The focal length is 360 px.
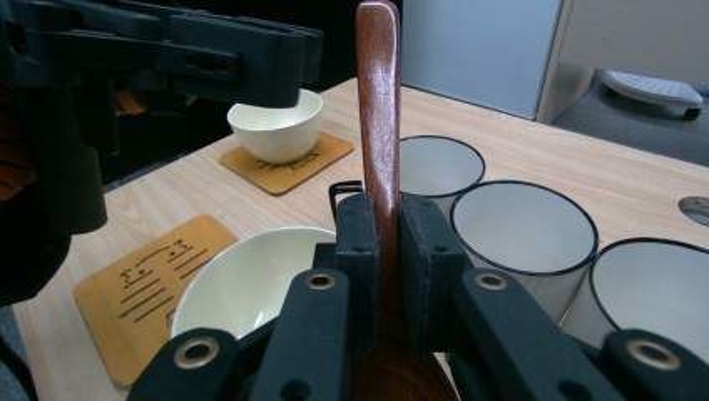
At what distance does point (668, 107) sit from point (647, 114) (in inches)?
4.51

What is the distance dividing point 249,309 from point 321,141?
0.309m

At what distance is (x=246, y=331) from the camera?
24.5 centimetres

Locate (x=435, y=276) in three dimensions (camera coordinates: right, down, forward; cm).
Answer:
(1.7, 1.6, 7.4)

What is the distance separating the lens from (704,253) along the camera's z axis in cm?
19.9

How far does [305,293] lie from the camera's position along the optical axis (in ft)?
0.214

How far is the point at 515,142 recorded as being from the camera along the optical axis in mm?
477

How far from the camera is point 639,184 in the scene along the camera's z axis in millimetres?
391

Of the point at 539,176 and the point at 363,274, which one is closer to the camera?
the point at 363,274

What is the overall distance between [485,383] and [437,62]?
1.853m

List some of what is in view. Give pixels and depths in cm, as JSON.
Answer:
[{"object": "wooden spoon", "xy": [378, 101], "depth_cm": 9.9}]

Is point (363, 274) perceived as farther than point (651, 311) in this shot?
No

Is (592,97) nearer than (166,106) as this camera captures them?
No

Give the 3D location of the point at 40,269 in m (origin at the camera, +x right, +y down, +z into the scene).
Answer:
(-0.165, 0.037, 0.190)

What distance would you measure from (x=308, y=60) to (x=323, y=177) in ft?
0.948

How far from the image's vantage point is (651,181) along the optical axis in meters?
0.393

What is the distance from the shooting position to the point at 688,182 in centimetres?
38.6

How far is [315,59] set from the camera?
168 millimetres
